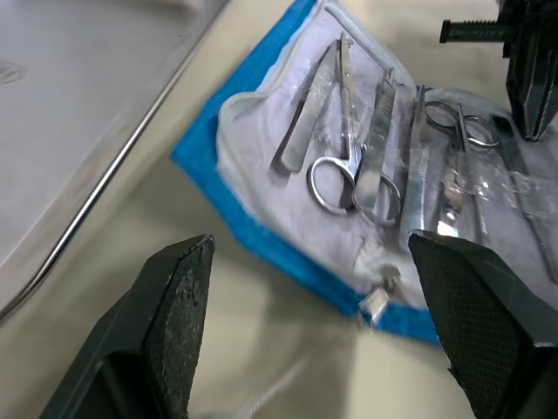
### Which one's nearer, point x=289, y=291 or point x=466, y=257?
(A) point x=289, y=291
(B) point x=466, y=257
(B)

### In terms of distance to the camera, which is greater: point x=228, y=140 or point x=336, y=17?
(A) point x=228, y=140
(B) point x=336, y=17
(B)

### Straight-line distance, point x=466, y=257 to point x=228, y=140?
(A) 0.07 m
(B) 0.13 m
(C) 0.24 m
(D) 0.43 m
(A)

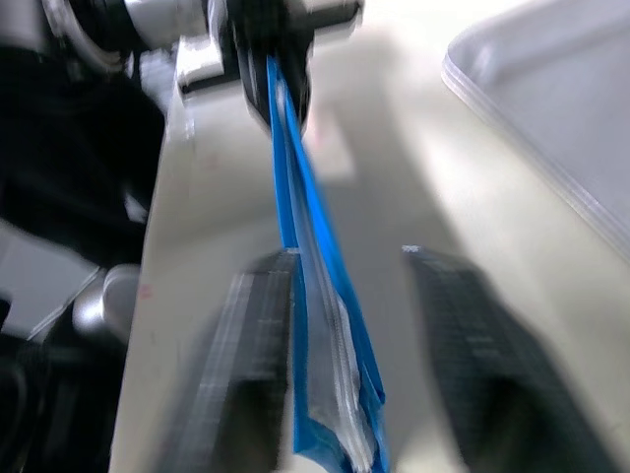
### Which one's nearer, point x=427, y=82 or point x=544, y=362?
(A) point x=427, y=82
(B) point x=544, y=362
(B)

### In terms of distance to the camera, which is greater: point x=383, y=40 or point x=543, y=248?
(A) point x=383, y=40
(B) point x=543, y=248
(A)

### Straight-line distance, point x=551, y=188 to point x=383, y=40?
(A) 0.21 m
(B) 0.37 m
(A)

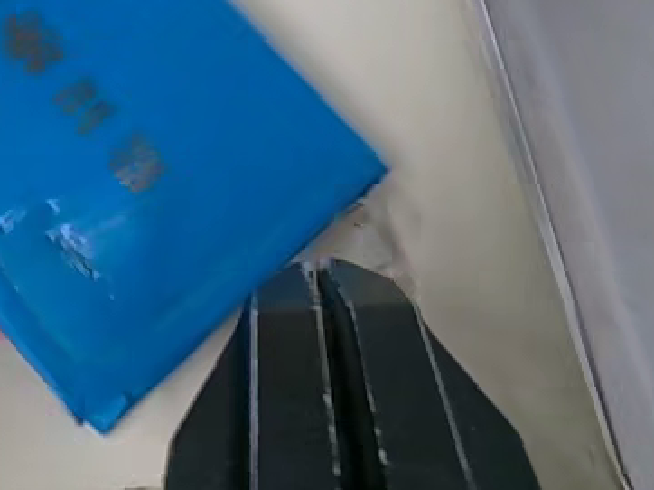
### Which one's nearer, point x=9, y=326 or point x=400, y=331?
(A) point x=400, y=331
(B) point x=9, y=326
(A)

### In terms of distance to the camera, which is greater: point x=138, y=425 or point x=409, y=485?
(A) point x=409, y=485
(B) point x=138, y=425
(B)

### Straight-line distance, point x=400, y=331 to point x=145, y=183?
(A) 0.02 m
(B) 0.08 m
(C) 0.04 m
(B)

